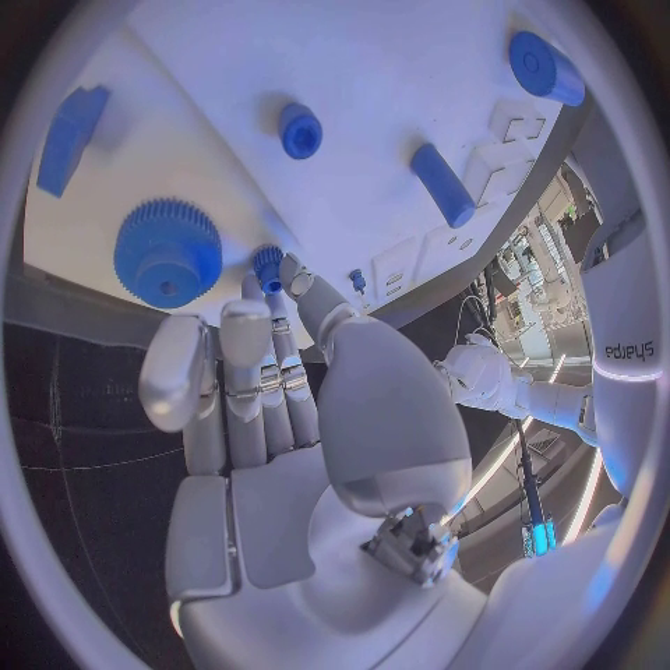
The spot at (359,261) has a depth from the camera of 18.2 cm.
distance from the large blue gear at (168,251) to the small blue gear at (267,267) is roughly 6.2 cm
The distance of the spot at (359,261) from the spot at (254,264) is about 10.4 cm.
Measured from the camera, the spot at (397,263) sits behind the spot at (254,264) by 7.8 cm.
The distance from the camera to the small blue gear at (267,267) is 11.7 cm.
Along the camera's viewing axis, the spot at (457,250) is 22.9 cm out.
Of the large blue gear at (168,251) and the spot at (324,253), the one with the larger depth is the spot at (324,253).
